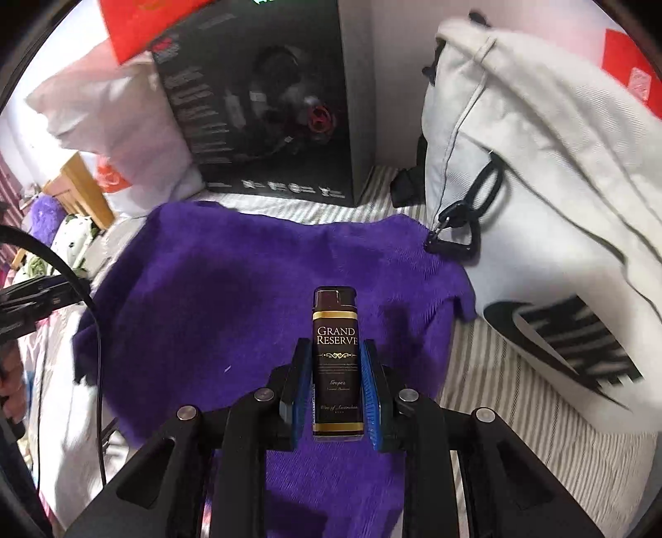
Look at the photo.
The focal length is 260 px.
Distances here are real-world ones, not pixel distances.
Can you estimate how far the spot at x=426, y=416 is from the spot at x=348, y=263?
about 13.7cm
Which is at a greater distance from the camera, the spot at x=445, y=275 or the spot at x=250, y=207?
the spot at x=250, y=207
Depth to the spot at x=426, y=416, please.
about 6.8cm
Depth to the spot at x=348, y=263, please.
about 19.2cm
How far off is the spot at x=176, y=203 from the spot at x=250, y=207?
about 9.5cm
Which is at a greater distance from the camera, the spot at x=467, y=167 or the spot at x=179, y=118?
the spot at x=179, y=118
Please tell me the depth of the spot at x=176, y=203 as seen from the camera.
about 24.8cm
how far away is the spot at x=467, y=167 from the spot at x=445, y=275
about 6.9cm
